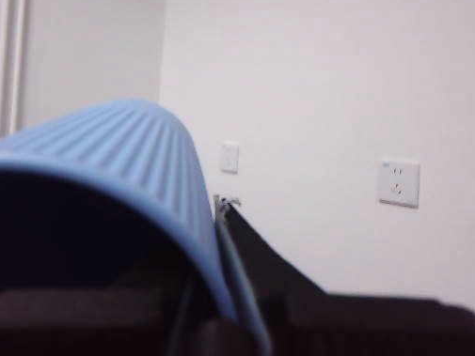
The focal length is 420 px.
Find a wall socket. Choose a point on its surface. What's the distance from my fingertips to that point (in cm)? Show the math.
Where the fingertips would meet: pixel (216, 210), depth ~ 13.4 cm
Wall socket: pixel (398, 177), depth ~ 93.1 cm
Ahead = object depth - fingertip depth = 93.1 - 13.4 = 79.7 cm
Right of the fingertips ~ 39.8 cm
Down from the fingertips ~ 7.9 cm
Total distance = sqrt(ahead**2 + right**2 + down**2) = sqrt(79.7**2 + 39.8**2 + 7.9**2) = 89.4 cm
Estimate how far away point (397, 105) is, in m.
0.95
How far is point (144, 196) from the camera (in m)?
0.08
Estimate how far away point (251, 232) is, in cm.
10.8
